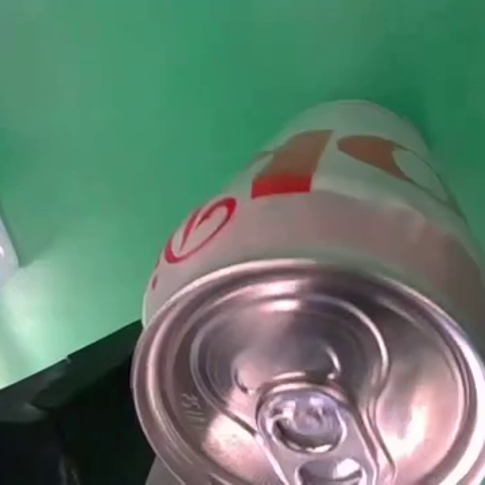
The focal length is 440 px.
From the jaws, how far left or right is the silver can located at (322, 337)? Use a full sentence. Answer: The side-to-side move that centers the gripper on the silver can located at (322, 337) is 0.6 cm left.
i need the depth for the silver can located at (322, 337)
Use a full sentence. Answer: The distance between the lens and the silver can located at (322, 337) is 7.0 cm.
